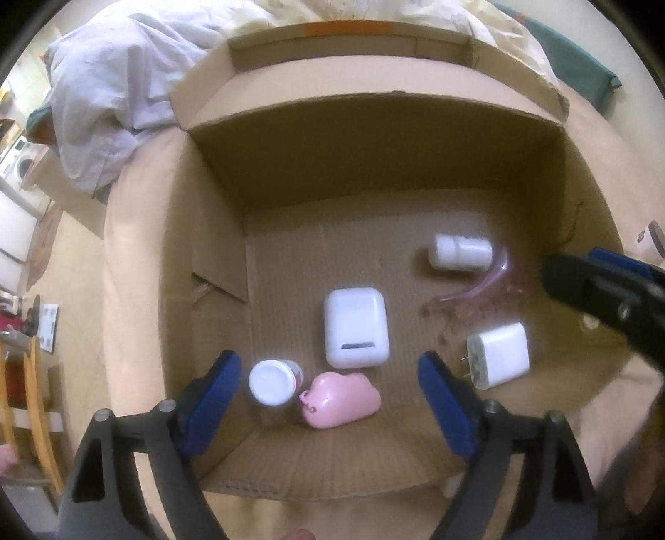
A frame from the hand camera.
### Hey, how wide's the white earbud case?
~4.2 cm.

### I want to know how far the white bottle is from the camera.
~16.9 cm.

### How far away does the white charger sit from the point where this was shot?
~14.5 cm.

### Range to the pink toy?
~14.9 cm.

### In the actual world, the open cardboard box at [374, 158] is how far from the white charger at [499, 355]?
~16.5 cm.

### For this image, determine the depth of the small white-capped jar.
~13.1 cm.

